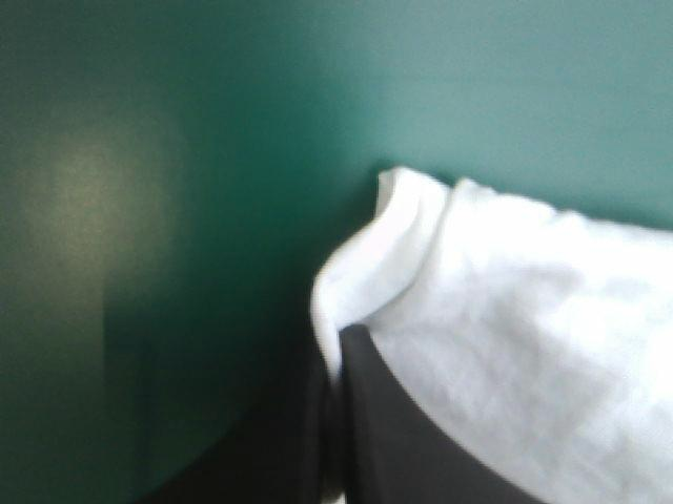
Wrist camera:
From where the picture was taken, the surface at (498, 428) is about 122 millimeters away.
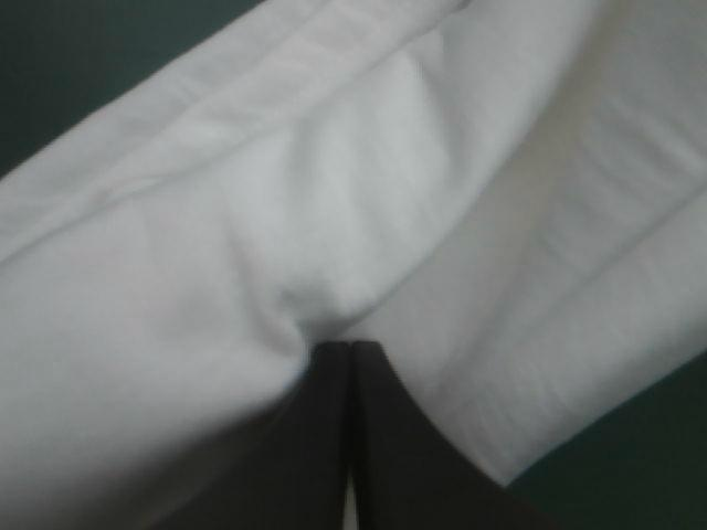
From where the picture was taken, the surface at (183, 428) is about 110 millimeters away.
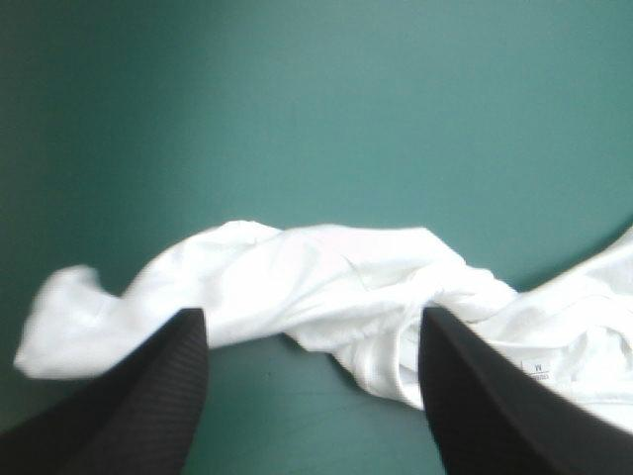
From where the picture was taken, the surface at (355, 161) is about 317 millimeters away.
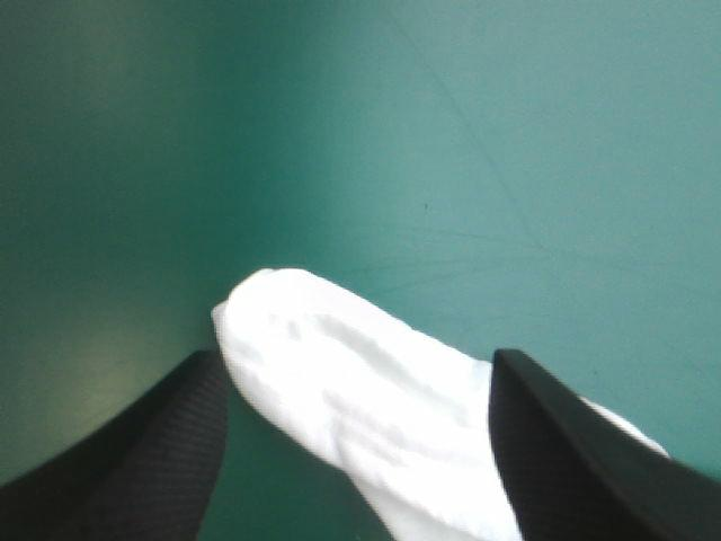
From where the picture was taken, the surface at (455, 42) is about 237 millimeters away.
